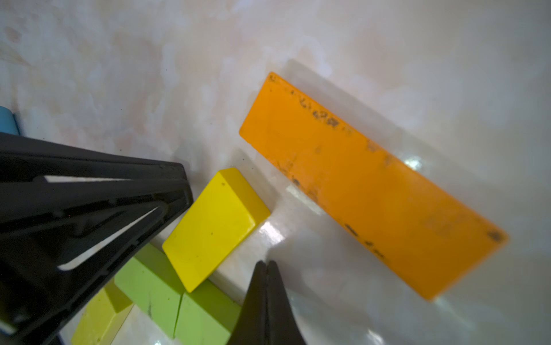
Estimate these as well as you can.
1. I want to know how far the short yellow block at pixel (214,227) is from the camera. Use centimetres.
9.2
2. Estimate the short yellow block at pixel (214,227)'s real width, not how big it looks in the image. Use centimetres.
3.0
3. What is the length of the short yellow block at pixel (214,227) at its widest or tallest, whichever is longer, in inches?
2.4
